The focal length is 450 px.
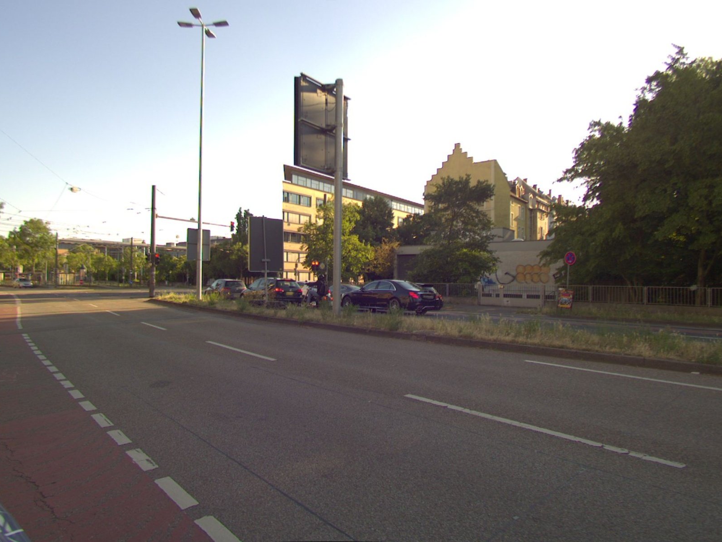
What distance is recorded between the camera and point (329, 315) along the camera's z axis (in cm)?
1320

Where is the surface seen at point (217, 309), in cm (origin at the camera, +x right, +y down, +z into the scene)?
(-595, 155, 1831)

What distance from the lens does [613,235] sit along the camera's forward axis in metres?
22.3

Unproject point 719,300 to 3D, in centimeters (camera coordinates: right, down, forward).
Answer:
(1940, 153, 2565)

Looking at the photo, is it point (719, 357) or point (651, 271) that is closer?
point (719, 357)

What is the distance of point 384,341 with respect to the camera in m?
10.5

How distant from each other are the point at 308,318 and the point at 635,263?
2218cm

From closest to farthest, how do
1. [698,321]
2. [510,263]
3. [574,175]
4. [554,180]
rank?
[698,321]
[574,175]
[554,180]
[510,263]

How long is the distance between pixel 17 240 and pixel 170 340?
8114cm

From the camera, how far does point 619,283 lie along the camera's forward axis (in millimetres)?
27110

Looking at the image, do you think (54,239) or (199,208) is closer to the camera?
(199,208)

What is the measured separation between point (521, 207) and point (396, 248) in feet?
140

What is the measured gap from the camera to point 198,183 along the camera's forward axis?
22868 millimetres

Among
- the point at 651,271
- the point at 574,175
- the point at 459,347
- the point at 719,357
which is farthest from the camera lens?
the point at 574,175

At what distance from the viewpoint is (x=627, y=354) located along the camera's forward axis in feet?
25.8

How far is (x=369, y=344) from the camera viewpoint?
10.1 meters

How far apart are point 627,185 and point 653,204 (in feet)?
19.1

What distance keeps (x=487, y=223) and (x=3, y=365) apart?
30006mm

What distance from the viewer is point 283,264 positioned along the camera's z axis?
17253 millimetres

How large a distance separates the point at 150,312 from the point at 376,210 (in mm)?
39544

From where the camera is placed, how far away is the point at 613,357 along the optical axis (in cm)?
784

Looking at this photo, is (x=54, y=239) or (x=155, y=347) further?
(x=54, y=239)

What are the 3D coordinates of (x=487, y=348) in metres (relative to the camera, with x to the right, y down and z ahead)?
(2.53, 1.51, 9.22)
